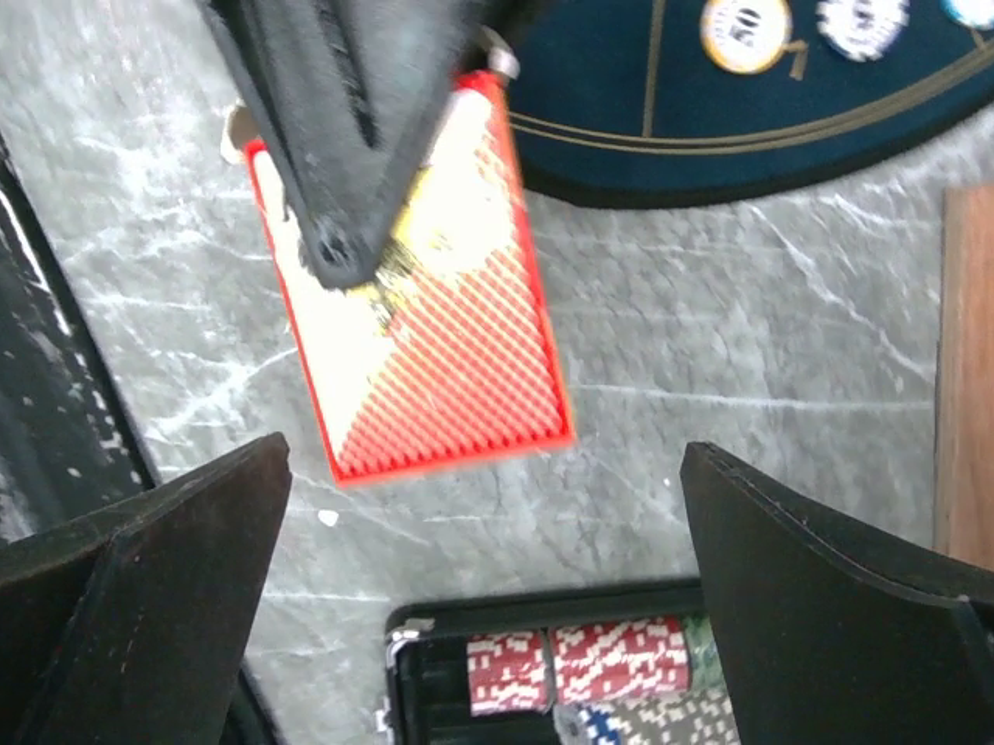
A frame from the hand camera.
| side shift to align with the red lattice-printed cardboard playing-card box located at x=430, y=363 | 1.4 cm left. |
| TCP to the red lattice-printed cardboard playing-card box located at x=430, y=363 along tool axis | 2.7 cm. |
